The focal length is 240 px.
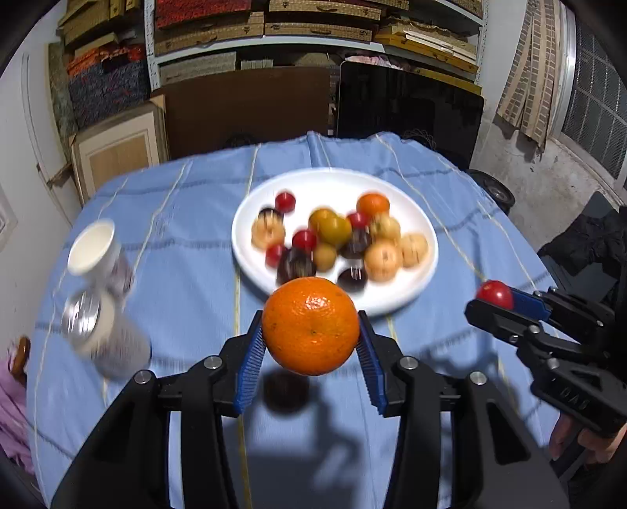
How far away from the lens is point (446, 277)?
0.28 metres

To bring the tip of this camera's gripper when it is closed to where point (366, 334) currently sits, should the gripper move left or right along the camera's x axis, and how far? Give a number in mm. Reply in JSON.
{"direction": "right", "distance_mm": 25}

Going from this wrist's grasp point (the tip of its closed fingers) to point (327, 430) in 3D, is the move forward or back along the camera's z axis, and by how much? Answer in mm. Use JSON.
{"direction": "forward", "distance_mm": 38}

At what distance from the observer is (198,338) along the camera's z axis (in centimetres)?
21.7

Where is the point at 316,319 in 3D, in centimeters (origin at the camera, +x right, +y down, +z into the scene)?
(0.3, 2.5, 9.4)

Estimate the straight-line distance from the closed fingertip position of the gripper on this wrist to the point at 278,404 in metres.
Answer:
0.11

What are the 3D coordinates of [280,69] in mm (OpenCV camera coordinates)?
(-138, -897, 884)

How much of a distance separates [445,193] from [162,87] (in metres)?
1.26

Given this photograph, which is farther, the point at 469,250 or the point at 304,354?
the point at 469,250

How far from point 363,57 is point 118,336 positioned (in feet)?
4.68

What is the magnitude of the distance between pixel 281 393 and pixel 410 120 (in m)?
1.37

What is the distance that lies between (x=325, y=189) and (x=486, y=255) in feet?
0.88

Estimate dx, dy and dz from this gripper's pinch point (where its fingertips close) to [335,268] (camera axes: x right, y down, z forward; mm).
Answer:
(30, -24, 148)

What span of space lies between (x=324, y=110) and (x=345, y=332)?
1257mm

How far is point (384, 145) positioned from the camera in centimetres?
49.8

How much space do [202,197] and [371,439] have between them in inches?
16.13

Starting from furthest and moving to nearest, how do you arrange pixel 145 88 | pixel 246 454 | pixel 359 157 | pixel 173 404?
pixel 145 88 → pixel 359 157 → pixel 246 454 → pixel 173 404

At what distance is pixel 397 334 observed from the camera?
0.759 feet

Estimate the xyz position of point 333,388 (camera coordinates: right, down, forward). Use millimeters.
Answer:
(21, 117, 194)

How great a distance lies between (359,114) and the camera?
1.04 meters

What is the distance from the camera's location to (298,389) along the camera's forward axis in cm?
19.2

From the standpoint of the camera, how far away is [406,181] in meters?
0.43

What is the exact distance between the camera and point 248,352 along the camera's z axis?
8.7 cm

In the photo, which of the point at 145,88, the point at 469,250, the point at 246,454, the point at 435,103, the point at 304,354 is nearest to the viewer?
the point at 304,354

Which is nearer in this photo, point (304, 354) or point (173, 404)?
point (173, 404)

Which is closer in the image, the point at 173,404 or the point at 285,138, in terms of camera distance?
the point at 173,404

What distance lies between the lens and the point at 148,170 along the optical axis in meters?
0.45
